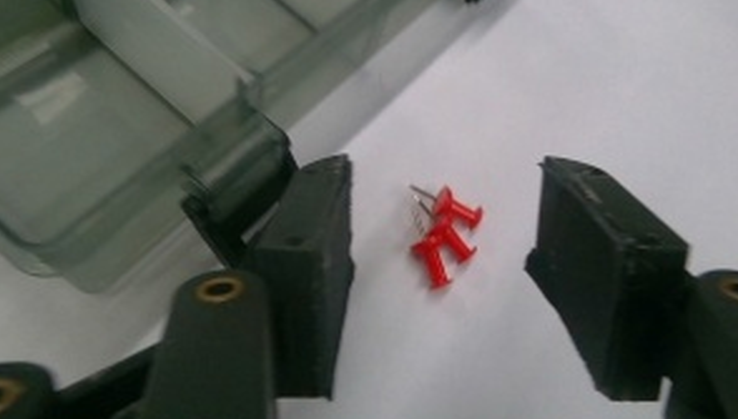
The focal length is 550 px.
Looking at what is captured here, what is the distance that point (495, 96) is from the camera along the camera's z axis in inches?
6.91

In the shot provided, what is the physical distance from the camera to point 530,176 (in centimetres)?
16.7

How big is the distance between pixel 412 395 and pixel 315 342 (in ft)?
0.223

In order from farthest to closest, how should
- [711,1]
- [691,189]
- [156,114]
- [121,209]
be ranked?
[711,1]
[691,189]
[156,114]
[121,209]

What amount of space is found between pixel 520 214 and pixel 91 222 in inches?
4.51

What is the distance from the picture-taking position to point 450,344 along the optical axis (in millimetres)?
143

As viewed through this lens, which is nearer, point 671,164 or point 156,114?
point 156,114

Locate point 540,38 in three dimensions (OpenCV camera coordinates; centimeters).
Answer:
(6.1, -6.1, 19.0)

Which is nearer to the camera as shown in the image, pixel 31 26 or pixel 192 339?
pixel 192 339

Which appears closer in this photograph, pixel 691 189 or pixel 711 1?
pixel 691 189

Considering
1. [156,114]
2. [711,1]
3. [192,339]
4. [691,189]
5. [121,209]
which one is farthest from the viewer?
[711,1]

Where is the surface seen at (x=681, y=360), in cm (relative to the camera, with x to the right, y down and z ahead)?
(4.2, 2.0, 7.2)

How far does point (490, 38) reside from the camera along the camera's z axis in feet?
0.603

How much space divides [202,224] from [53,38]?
0.249 ft

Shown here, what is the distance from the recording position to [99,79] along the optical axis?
0.146m

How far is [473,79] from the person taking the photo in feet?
0.577

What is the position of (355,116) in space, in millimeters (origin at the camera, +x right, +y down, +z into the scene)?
(-4, -27, 161)

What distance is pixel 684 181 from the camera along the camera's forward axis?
0.181 m

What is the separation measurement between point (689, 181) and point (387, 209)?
109mm

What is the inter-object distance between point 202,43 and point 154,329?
0.066 meters

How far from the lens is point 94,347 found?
0.125m

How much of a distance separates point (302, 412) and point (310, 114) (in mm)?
80

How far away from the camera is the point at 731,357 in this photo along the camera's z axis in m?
0.059
